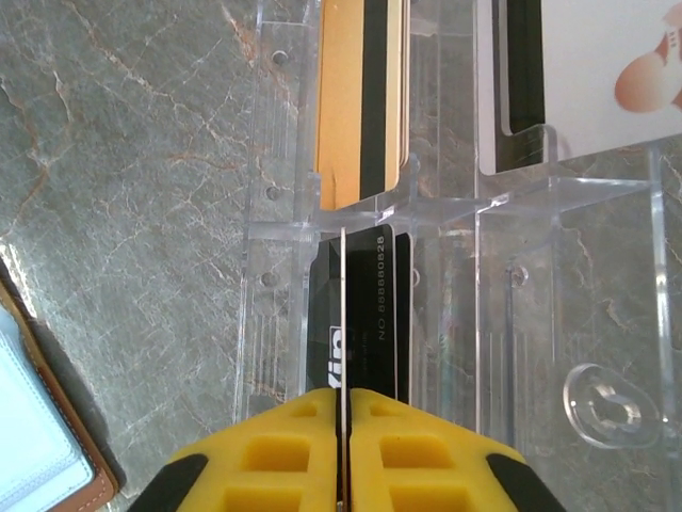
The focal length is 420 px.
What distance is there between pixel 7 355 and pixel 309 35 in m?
0.178

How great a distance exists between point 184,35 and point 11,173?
0.094 meters

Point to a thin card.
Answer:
[343, 300]

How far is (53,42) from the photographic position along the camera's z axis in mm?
180

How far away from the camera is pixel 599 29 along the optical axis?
0.092m

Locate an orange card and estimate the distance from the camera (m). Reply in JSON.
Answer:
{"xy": [347, 85], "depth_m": 0.129}

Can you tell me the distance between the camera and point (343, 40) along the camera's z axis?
132mm

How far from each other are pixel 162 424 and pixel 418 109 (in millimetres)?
172

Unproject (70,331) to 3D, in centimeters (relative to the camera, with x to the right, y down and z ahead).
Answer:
(-11.1, 3.2, 16.7)

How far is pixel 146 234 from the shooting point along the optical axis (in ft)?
0.570

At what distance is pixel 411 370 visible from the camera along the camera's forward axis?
0.331ft

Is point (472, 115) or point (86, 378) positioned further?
point (472, 115)

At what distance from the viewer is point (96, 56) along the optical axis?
0.594 ft

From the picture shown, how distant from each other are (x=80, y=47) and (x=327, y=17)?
117 mm

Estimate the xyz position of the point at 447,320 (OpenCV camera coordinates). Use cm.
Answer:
(4.3, 2.9, 17.6)

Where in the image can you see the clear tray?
(266, 229)

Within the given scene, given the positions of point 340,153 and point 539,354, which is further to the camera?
point 539,354

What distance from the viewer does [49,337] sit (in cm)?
16.6

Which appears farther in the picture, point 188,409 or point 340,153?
point 188,409

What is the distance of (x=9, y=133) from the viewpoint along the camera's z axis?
0.573ft
